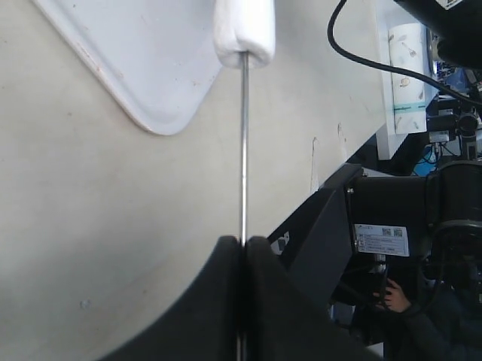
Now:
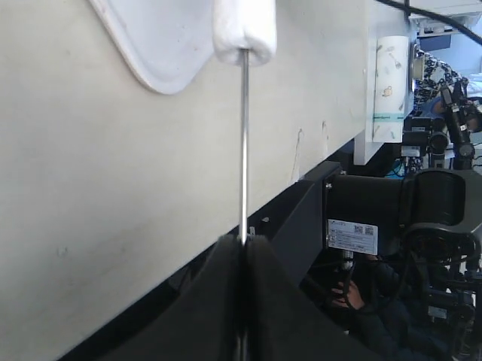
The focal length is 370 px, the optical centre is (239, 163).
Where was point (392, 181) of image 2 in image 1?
[416, 179]
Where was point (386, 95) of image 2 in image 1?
[404, 85]
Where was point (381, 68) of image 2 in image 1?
[395, 58]
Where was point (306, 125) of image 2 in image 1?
[320, 132]
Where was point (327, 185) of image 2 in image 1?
[348, 190]
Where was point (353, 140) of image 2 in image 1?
[375, 135]
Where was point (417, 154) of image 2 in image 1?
[446, 139]
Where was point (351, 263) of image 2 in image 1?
[384, 266]
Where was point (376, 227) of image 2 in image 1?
[404, 228]
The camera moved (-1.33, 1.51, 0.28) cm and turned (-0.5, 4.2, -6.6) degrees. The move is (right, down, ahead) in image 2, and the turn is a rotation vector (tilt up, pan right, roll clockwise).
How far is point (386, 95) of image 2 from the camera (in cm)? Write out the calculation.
In image 1: (404, 85)
Lens distortion: small
Without the rotation = (404, 85) rotated by (0.5, -4.2, 6.6) degrees = (380, 101)
Disparity in x = 380 - 386 = -6 px, too small to triangulate
Depth ≈ 84.9 cm
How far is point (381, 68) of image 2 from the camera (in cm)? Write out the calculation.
In image 1: (395, 58)
Lens distortion: small
Without the rotation = (395, 58) rotated by (0.5, -4.2, 6.6) degrees = (375, 74)
Disparity in x = 375 - 381 = -6 px, too small to triangulate
Depth ≈ 85.3 cm
